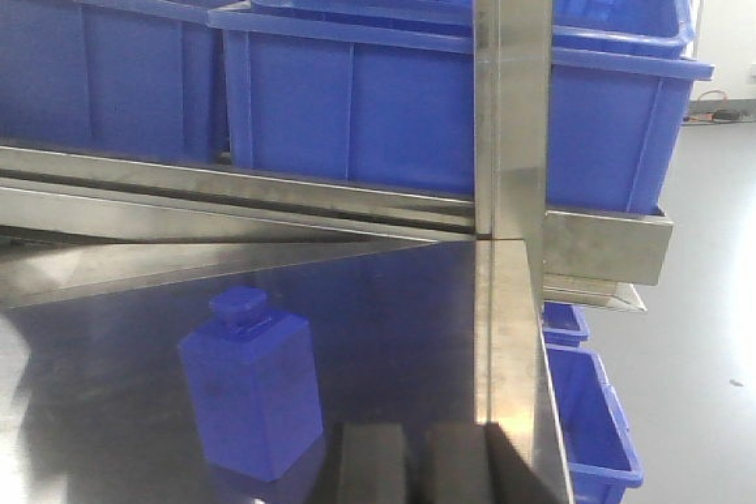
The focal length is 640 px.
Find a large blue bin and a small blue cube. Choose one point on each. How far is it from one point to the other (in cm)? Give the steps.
Large blue bin: at (598, 490), depth ~ 97.7 cm
Small blue cube: at (248, 362), depth ~ 29.3 cm
Offset in the image plane ~ 43.9 cm
Depth offset = 97.7 - 29.3 = 68.4 cm
Straight-line distance = sqrt(offset in the image plane**2 + depth offset**2) = sqrt(43.9**2 + 68.4**2) = 81.3 cm
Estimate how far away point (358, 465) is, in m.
0.098
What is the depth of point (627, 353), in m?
2.162
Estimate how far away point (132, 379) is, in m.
0.388
